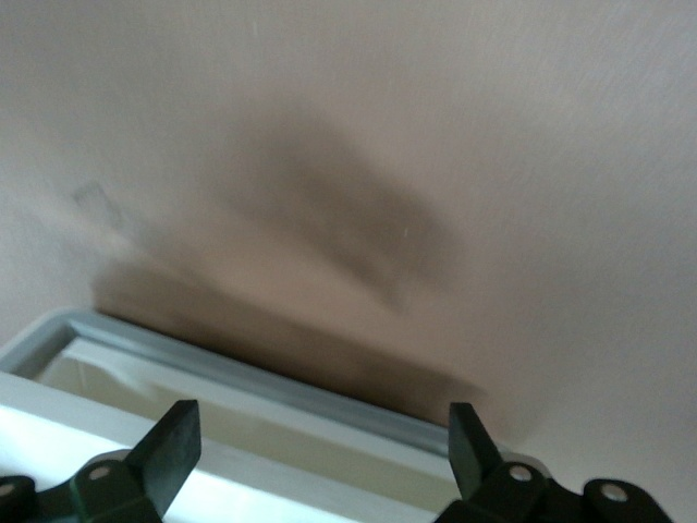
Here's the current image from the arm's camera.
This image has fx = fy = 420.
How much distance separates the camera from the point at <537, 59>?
~5.4 in
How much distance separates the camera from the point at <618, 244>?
~6.6 in
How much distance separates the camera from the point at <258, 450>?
~9.6 in
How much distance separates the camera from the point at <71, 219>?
~8.4 in
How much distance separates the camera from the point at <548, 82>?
~5.5 in
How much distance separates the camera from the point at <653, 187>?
~6.0 in
